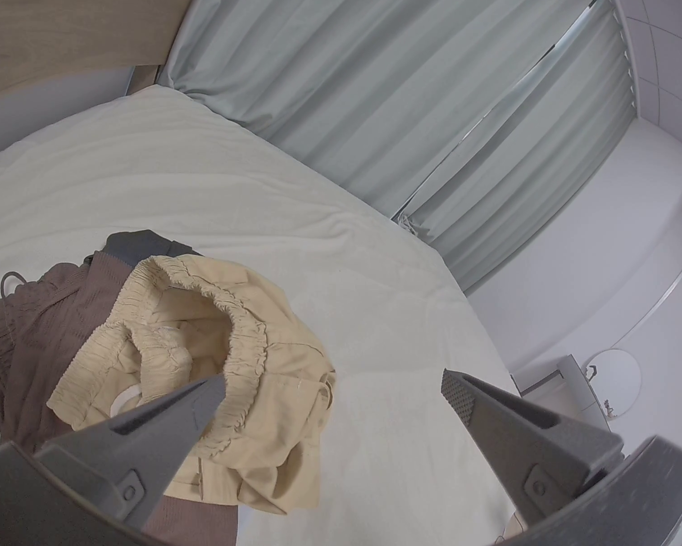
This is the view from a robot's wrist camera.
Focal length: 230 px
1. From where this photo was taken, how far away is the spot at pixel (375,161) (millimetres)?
1143 mm
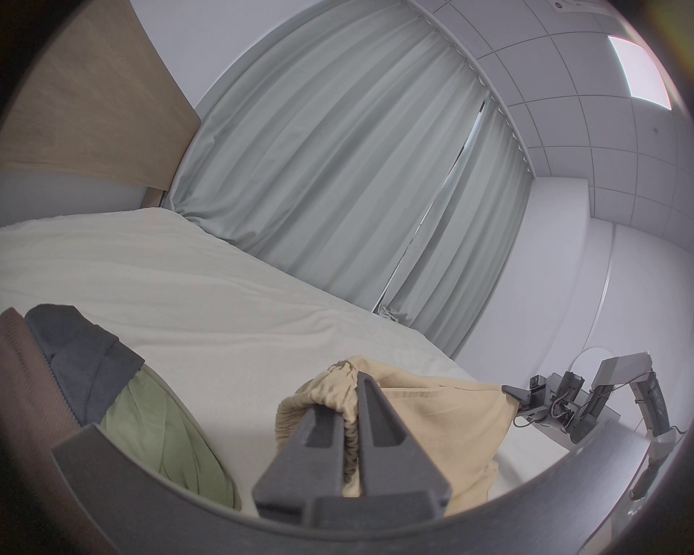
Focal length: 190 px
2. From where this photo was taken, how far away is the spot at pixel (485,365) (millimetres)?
1616 mm
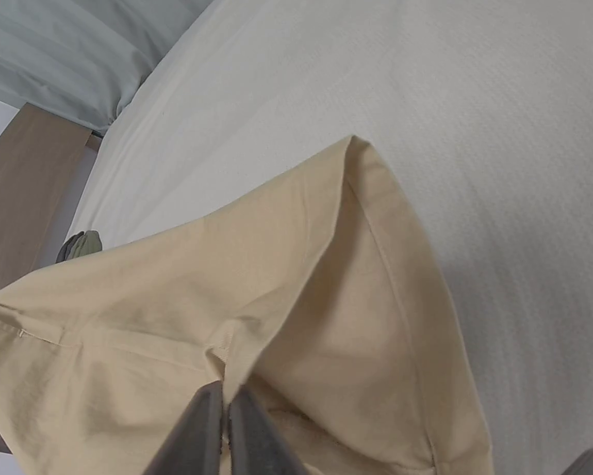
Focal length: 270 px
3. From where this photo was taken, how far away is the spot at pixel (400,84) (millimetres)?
138 mm
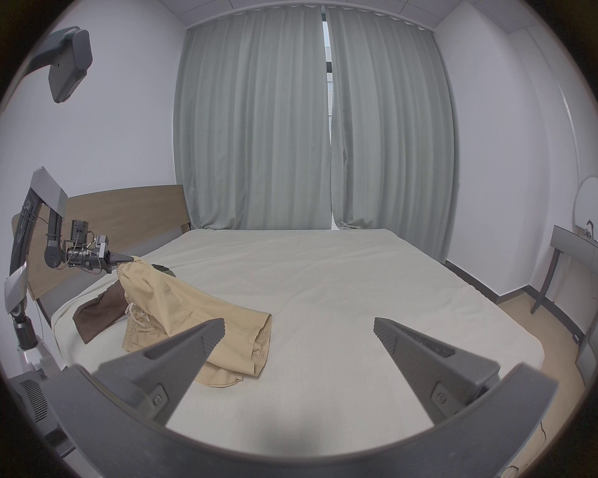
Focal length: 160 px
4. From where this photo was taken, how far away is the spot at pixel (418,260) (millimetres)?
793 mm
